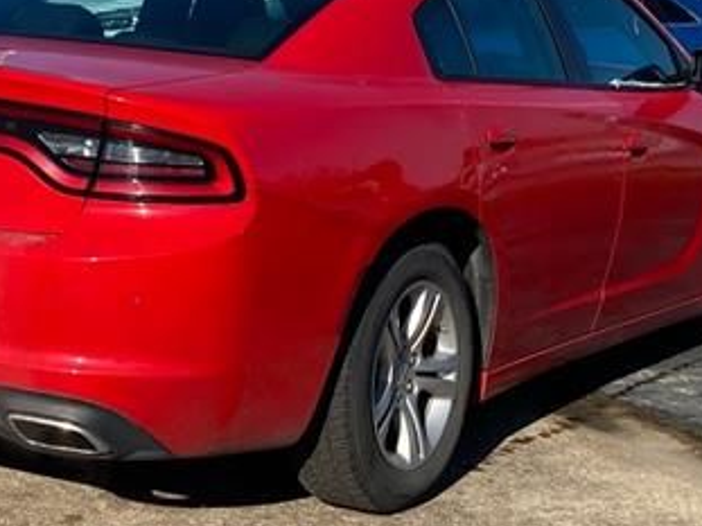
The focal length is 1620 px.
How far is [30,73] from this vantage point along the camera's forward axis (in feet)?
12.3

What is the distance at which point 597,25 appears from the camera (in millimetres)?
5543

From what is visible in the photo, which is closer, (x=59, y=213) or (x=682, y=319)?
(x=59, y=213)

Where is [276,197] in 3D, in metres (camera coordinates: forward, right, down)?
(3.74, -0.17, -0.15)

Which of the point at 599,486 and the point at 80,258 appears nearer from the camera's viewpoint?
the point at 80,258

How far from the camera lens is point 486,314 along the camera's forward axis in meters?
4.68

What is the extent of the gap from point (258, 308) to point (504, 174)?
1.11 metres

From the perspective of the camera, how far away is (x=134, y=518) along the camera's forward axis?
14.2 feet

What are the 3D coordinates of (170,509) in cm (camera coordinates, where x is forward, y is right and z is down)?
(441, -49, 66)

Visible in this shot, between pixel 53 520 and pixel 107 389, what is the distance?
2.47ft

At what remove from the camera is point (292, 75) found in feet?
13.4

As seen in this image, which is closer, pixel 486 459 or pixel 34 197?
pixel 34 197

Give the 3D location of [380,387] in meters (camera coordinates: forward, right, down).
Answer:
(4.36, 0.08, 0.33)

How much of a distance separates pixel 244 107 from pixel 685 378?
9.57 ft

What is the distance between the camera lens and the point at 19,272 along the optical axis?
11.9 feet

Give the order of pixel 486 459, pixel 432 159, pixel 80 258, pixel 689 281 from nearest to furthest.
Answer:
pixel 80 258, pixel 432 159, pixel 486 459, pixel 689 281

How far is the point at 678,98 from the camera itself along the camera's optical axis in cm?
575

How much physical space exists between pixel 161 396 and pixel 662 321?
266 cm

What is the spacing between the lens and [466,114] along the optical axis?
176 inches

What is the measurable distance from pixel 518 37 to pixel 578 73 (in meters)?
0.30

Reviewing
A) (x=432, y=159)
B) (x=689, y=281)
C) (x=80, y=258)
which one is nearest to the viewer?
(x=80, y=258)

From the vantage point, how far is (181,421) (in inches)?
148

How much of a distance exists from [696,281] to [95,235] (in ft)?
9.98
